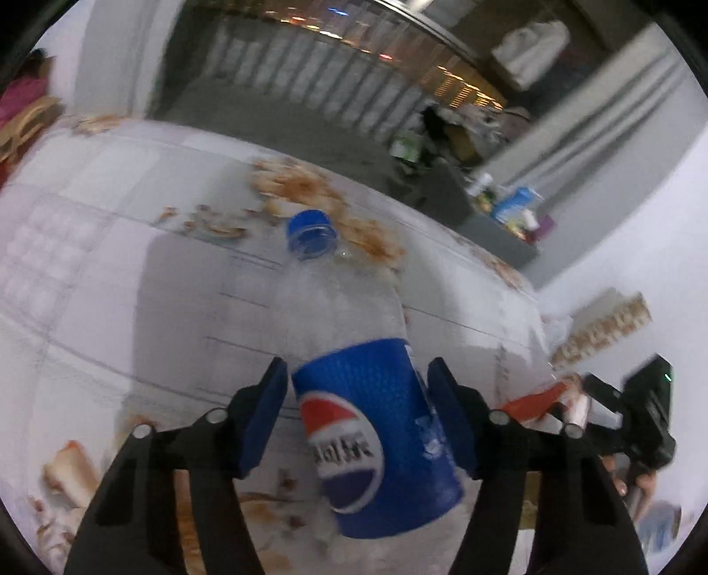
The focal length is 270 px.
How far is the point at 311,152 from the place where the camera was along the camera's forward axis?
1.402m

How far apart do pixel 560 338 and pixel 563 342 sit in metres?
0.055

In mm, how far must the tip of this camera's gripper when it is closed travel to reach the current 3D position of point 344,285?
41

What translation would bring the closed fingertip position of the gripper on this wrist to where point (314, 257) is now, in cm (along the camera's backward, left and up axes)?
(-1.2, 2.1, 5.7)

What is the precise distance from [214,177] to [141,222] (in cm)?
8.6

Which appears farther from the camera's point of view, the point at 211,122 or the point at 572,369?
the point at 572,369

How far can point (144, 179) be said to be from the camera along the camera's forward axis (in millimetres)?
172

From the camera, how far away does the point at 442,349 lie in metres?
0.246

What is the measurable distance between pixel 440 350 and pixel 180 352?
0.214 m

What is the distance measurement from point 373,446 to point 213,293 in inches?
5.39

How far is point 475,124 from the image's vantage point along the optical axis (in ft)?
3.837

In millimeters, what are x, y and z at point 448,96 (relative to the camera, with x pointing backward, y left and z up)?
(-1676, -763, 1647)

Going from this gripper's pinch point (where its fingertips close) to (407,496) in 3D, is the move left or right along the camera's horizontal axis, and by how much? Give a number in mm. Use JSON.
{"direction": "right", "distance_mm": 20}

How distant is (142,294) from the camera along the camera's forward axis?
13.5 cm

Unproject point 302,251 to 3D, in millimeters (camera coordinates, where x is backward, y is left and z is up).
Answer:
(-147, 29, 26)

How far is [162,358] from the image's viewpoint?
0.414 feet

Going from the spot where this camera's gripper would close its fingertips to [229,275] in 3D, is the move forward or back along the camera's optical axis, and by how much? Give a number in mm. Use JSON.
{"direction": "forward", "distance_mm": 46}

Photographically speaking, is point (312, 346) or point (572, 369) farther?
point (572, 369)

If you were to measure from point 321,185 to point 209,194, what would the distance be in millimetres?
122

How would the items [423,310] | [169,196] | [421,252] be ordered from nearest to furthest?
[169,196], [423,310], [421,252]

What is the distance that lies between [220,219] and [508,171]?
134.5 centimetres

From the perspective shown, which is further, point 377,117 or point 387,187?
point 377,117

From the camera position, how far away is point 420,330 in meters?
0.242

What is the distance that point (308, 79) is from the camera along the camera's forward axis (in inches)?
63.23

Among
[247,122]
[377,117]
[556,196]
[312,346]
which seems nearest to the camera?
[312,346]

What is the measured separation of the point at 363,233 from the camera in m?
0.268

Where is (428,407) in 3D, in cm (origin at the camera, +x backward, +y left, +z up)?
(-10.5, -3.1, -4.5)
